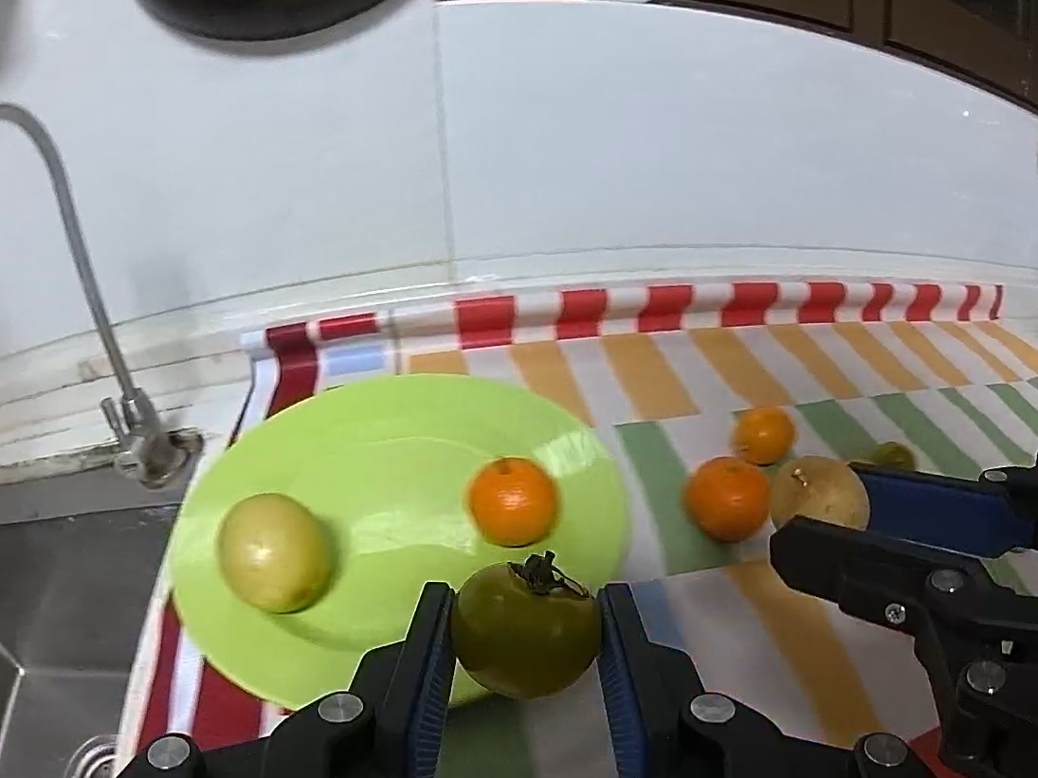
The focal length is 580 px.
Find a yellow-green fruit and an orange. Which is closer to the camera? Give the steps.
Yellow-green fruit: at (274, 552), depth: about 21.4 cm
Orange: at (514, 500), depth: about 24.8 cm
Compare the depths: 21.4 < 24.8
Closer to the camera: yellow-green fruit
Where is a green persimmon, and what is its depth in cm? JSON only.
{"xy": [525, 630], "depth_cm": 10.3}
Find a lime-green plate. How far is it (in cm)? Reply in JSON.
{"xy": [381, 453], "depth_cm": 31.8}
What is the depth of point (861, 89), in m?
0.34
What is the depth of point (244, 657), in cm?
20.2
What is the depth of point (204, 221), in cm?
33.9
